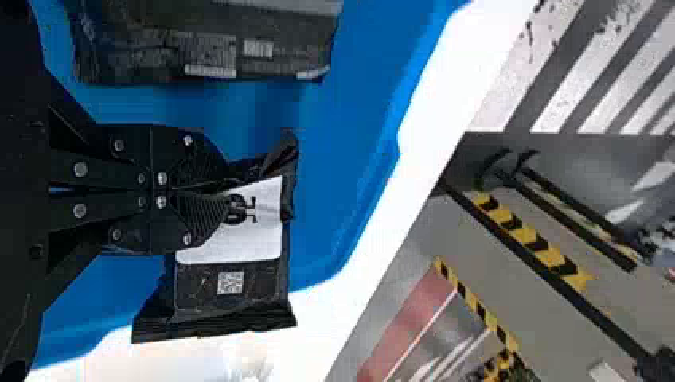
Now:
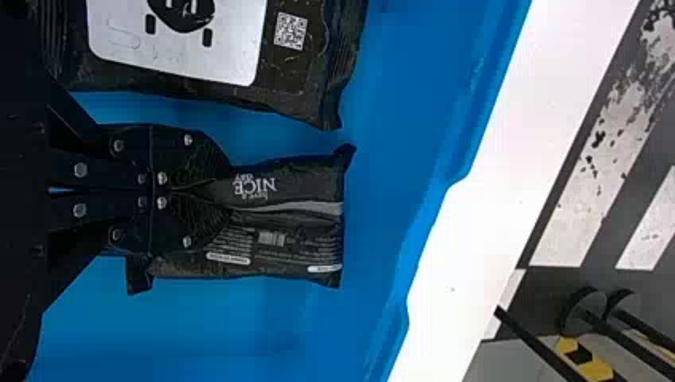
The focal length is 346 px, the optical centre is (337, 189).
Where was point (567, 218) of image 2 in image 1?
[501, 85]
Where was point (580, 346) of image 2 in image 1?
[491, 197]
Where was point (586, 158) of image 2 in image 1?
[526, 23]
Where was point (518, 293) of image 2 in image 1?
[453, 158]
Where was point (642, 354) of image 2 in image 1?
[535, 199]
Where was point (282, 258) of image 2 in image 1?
moved
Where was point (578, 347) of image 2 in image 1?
[489, 199]
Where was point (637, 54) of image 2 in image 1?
out of view
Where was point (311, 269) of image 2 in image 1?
moved
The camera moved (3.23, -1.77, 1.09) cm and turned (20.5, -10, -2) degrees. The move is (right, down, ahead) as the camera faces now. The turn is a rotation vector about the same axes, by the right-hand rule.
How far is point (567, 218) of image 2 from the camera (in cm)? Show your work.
In image 1: (501, 85)
Lens distortion: small
Corrected for the turn = (501, 85) rotated by (-20.5, 10, 2) degrees = (576, 215)
Shift in x = 576 - 567 = 9 px, too small to triangulate
Estimated depth ≈ 152.4 cm
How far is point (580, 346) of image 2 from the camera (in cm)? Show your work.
In image 1: (491, 197)
Lens distortion: small
Corrected for the turn = (491, 197) rotated by (-20.5, 10, 2) degrees = (586, 344)
Shift in x = 586 - 580 = 6 px, too small to triangulate
Estimated depth ≈ 194.5 cm
